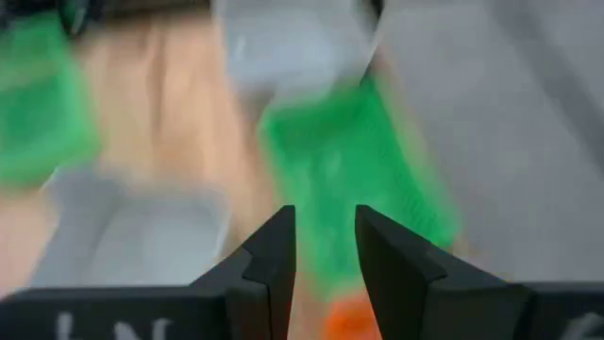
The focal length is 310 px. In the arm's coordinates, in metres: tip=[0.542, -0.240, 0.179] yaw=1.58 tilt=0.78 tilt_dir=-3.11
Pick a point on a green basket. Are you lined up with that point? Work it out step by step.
Green basket: at (341, 161)
Spot straight below the gripper: (317, 273)
Gap right in the picture ≈ 0.025 m
Gap up in the picture ≈ 0.106 m
Picture right, in the arm's axes = (cos(yaw), sin(yaw)) = (cos(1.58), sin(1.58)) = (-0.009, 1.000)
Picture up, in the arm's axes = (-sin(yaw), cos(yaw)) = (-1.000, -0.009)
Move = gap right * picture right + gap up * picture up = 0.025 * (-0.009, 1.000) + 0.106 * (-1.000, -0.009) = (-0.106, 0.024) m
Target = tip + move = (0.542, -0.240) + (-0.106, 0.024) = (0.436, -0.216) m
Distance to move = sqrt((-0.106)^2 + 0.024^2) = 0.109 m
Lined up (within 0.02 m)? 0.109 >= 0.02, so no
